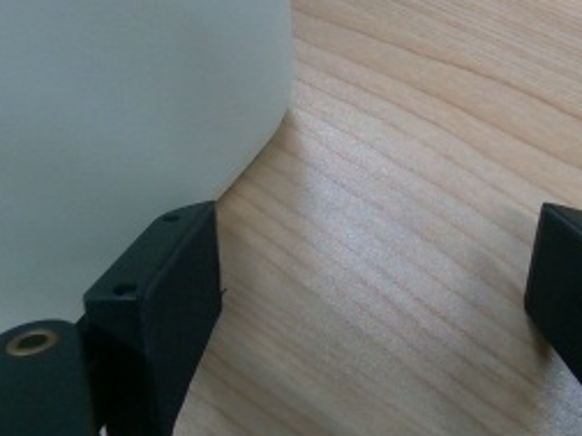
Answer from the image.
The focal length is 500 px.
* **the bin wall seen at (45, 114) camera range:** 72 mm
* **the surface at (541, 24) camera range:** 144 mm
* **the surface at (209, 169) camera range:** 107 mm
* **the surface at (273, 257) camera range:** 113 mm
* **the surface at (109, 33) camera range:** 73 mm
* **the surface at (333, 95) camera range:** 135 mm
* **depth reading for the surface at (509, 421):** 93 mm
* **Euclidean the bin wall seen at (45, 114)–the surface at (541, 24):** 137 mm
